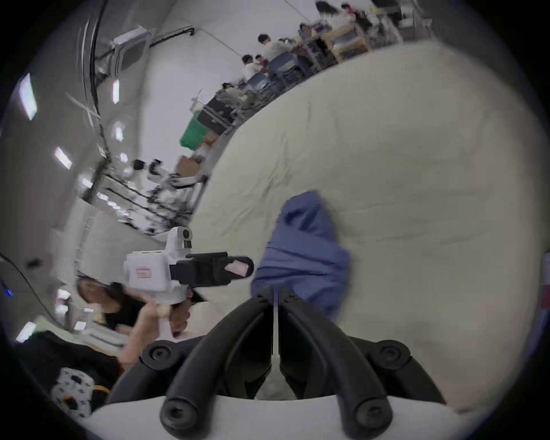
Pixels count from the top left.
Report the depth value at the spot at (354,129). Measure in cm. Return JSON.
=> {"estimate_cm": 39.5}
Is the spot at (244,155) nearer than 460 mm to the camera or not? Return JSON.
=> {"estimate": false}
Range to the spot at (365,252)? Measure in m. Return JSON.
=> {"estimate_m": 0.253}
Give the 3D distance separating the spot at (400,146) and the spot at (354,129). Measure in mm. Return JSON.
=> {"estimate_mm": 164}
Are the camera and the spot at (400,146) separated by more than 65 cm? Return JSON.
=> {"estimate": false}
